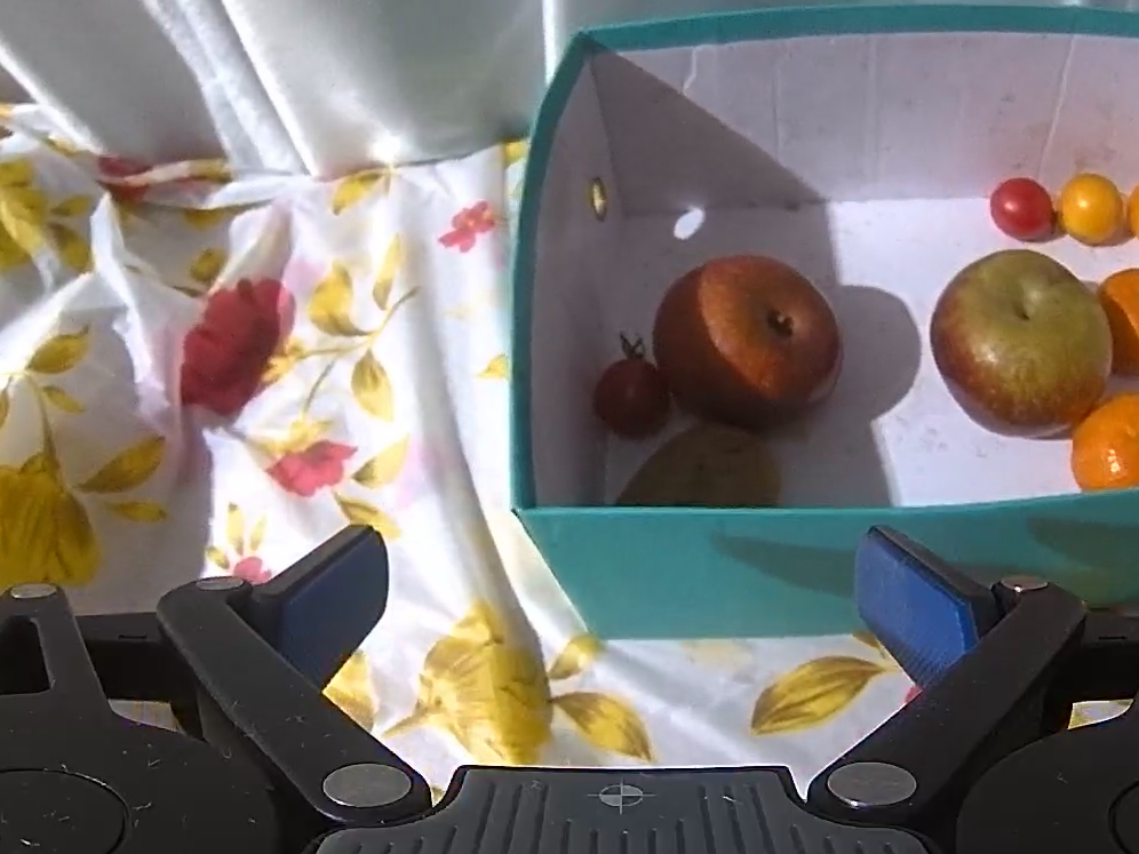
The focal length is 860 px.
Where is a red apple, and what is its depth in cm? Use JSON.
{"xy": [745, 336], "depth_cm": 28.7}
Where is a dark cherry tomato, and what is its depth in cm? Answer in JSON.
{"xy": [630, 398], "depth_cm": 31.6}
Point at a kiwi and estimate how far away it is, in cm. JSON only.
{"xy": [714, 465], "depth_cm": 28.0}
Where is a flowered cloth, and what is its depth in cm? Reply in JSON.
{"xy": [8, 352], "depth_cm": 32.1}
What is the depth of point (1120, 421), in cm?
26.3
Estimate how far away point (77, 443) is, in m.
0.315
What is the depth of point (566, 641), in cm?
28.8
